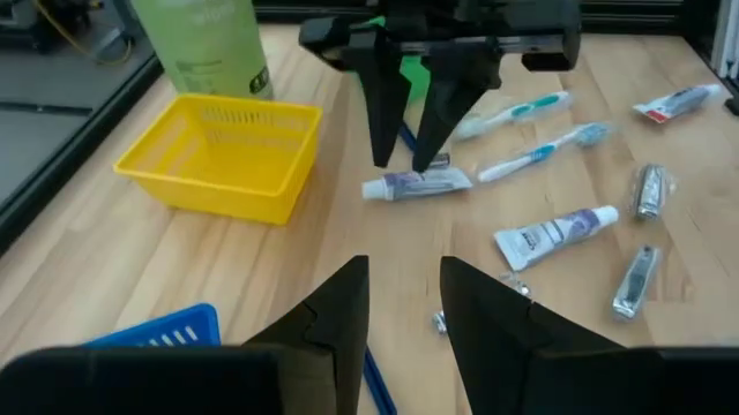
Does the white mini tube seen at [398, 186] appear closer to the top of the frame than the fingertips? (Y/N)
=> Y.
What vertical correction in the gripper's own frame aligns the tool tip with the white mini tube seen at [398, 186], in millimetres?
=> Shift 38mm down.
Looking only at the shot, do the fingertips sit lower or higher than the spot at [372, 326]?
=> The fingertips are higher in the shot.
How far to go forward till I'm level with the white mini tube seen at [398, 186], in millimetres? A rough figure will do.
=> I'd say 225mm.
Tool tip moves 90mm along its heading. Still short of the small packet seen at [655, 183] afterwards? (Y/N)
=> Y
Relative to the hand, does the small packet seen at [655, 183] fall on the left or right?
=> Pretty sure it's right.
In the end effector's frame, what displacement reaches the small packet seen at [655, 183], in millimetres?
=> It's 249mm right, 37mm down and 233mm forward in the gripper's frame.
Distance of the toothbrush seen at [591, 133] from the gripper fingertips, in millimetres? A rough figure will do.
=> The gap is 382mm.
